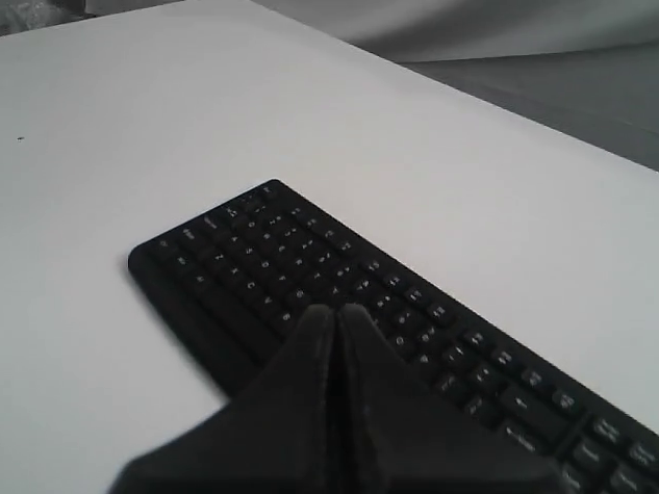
(1) Could you tell me how far apart the surface at (587, 210) and the surface at (460, 356) really are in cm?
Solution: ~22.7 centimeters.
(2) How far does the camera sit from the surface at (272, 356) in cm?
Solution: ~30.5 centimeters.
(3) How far from the camera would you say the surface at (565, 338) is in cm?
Solution: ~33.8 centimeters.
(4) Quick one: depth of the surface at (34, 34) in cm?
Solution: ~75.6 centimeters.
(5) How far are the surface at (272, 356) and the surface at (565, 338) from each other in cm?
Solution: ~18.9 centimeters.
